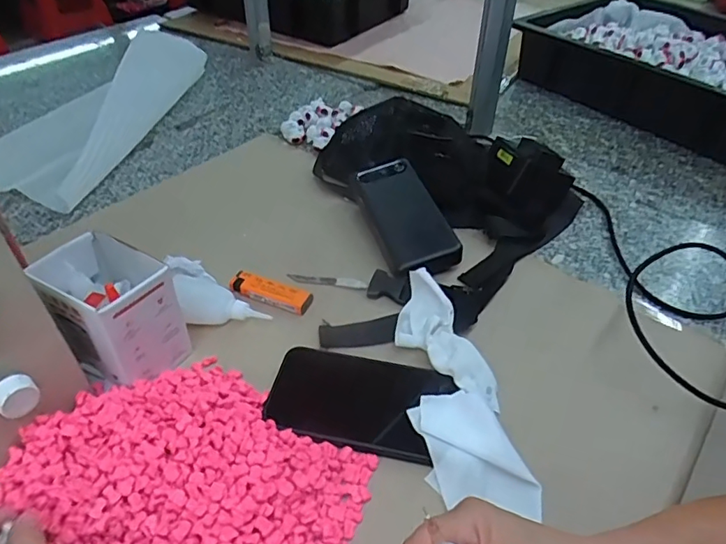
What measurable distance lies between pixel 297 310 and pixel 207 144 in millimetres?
364

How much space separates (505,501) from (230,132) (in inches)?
24.10

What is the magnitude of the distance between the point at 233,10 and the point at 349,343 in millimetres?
971

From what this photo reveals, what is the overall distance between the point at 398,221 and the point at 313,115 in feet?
0.958

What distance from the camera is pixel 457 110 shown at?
83.5cm

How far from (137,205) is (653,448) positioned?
55.7cm

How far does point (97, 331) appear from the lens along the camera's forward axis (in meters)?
0.374

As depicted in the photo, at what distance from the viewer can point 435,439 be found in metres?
0.380

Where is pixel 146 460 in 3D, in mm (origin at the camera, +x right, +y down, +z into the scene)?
(-139, 121, 335)

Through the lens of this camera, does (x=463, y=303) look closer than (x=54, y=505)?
No

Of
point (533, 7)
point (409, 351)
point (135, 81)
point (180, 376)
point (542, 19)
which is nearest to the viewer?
point (180, 376)

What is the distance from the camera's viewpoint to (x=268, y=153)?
0.706 m

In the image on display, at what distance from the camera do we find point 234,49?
1.003m

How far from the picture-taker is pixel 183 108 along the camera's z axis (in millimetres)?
818

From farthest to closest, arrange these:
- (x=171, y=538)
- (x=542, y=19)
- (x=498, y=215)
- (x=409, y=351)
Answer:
(x=542, y=19) > (x=498, y=215) > (x=409, y=351) > (x=171, y=538)

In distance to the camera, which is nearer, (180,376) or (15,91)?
(180,376)

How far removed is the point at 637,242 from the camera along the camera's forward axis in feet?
1.909

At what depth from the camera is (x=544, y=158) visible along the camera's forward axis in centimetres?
56.7

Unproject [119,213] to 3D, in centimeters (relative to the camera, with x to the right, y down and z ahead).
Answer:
(-27.7, -6.6, 59.1)

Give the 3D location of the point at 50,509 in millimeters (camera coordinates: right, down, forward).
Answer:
(-200, 152, 333)

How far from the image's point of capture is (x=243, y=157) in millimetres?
703

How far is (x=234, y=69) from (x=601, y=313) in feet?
2.475

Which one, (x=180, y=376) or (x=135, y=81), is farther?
(x=135, y=81)
